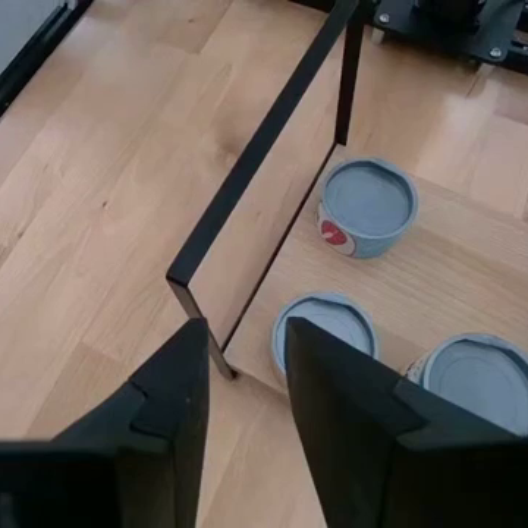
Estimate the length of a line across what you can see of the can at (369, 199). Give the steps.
Actual span ≈ 7.0 cm
Opposite edges: (355, 257), (379, 160)
Span in the image = sqrt((379 - 355)^2 + (257 - 160)^2) = 100 px
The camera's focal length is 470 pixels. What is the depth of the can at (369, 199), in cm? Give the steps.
Depth = focal length * actual span / span in the image = 470 * 7.0 / 100 = 32.9 cm
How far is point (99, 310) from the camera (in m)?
0.373
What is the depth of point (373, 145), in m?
0.418
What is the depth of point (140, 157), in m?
0.425
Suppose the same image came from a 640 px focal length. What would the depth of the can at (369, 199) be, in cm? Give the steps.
Depth = focal length * actual span / span in the image = 640 * 7.0 / 100 = 44.8 cm
